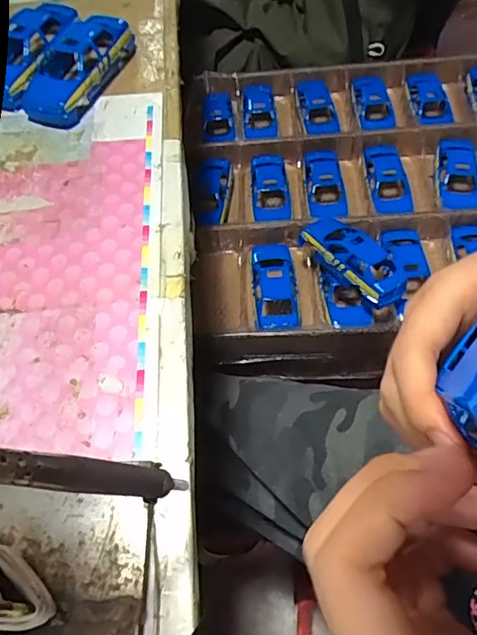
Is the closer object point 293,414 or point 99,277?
point 99,277

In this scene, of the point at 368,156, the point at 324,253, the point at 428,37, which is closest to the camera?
the point at 324,253

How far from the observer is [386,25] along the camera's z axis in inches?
32.16

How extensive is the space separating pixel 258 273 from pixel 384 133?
0.27 m

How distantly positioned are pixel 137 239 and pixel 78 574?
0.22 meters

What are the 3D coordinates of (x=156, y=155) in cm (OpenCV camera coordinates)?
(-6.6, -13.1, 42.2)

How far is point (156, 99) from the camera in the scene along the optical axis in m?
0.46

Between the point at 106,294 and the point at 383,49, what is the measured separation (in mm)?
697

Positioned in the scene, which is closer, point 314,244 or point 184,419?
point 184,419

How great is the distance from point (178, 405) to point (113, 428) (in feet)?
0.13

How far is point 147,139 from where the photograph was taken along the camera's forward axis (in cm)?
43.3

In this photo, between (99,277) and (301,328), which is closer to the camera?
(99,277)

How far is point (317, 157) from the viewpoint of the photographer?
69.2 cm

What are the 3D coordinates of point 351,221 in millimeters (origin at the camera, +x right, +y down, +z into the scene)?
(133, -113, 618)

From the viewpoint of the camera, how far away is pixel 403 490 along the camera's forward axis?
0.395ft

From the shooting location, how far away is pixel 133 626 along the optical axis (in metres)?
0.24

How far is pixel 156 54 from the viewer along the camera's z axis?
0.49 m

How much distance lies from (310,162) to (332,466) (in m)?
0.40

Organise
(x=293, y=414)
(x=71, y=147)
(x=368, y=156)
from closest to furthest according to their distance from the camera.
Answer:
1. (x=71, y=147)
2. (x=293, y=414)
3. (x=368, y=156)

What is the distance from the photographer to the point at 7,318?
34.8cm

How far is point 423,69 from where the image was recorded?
0.77 meters

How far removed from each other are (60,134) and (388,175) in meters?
0.42

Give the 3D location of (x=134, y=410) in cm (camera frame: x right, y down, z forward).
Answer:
(-6.2, 5.5, 31.1)
